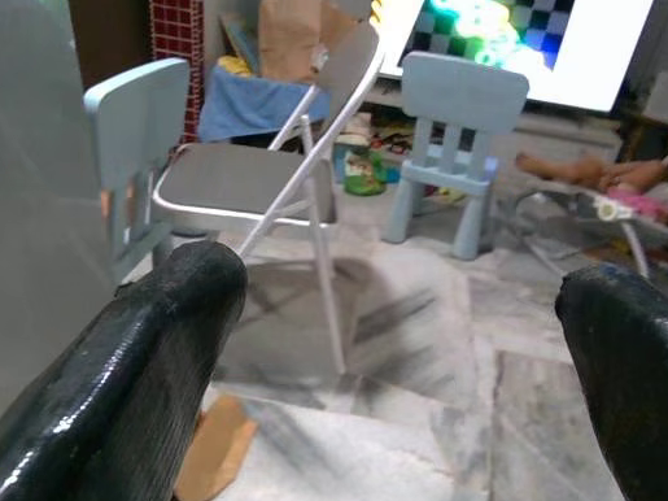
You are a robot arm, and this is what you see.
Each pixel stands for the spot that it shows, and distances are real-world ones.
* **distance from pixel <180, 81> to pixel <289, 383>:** 26.8 in
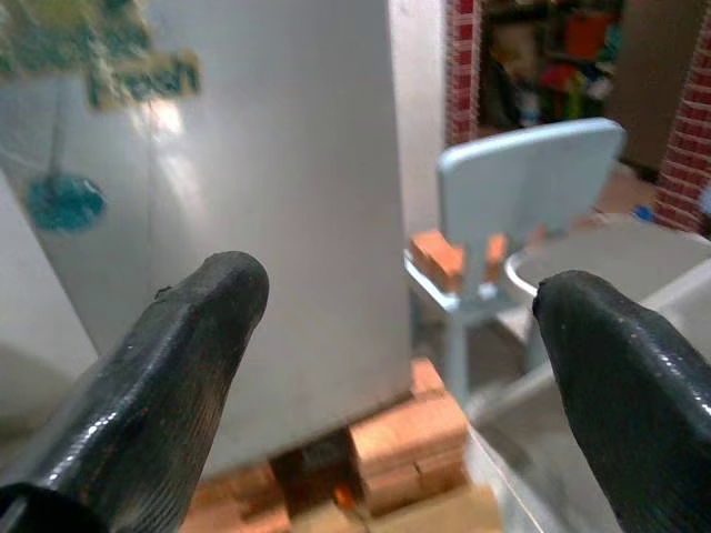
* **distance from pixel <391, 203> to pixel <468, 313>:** 15.1 in
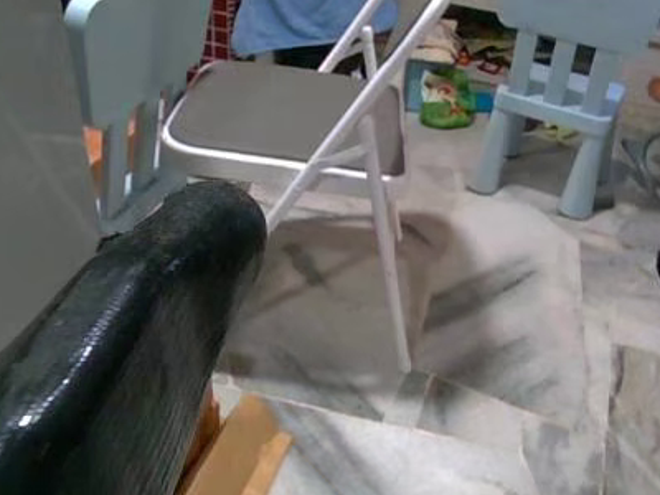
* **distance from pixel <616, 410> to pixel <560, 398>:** 3.9 in
